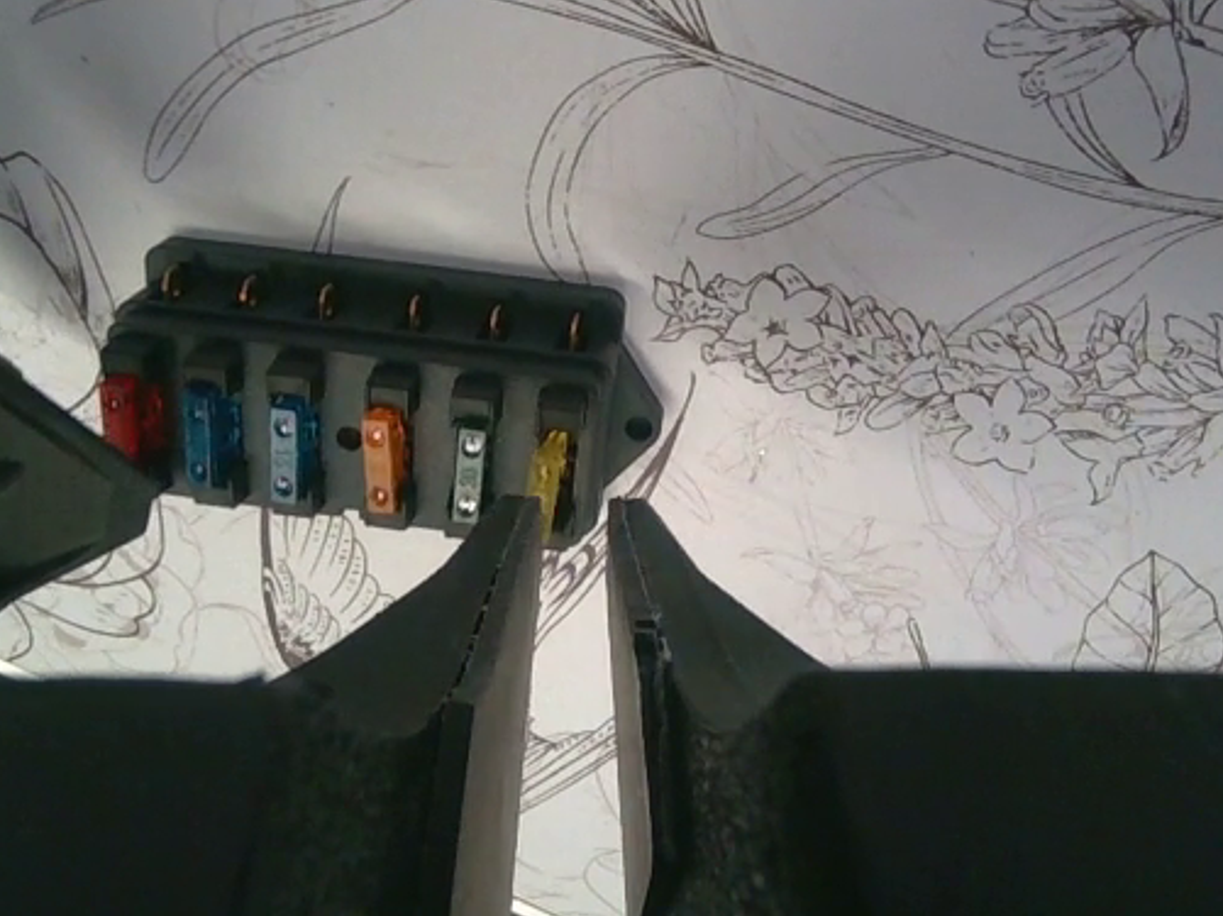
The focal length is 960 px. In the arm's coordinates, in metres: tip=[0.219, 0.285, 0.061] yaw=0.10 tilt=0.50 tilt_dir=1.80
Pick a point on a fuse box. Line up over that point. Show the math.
Fuse box: pixel (384, 387)
Where the gripper would land: (563, 458)
Offset right in the picture ≈ -0.032 m
Offset up in the picture ≈ 0.012 m
Picture right, in the arm's axes = (cos(yaw), sin(yaw)) = (cos(0.10), sin(0.10)) = (0.995, 0.100)
Picture up, in the arm's axes = (-sin(yaw), cos(yaw)) = (-0.100, 0.995)
Move = offset right × picture right + offset up × picture up = -0.032 × (0.995, 0.100) + 0.012 × (-0.100, 0.995) = (-0.033, 0.009) m
New position = tip + move = (0.219, 0.285) + (-0.033, 0.009) = (0.186, 0.294) m
Distance to move = √((-0.033)² + 0.009²) = 0.034 m
Already lined up (within 0.02 m)? 0.034 ≥ 0.02, so no
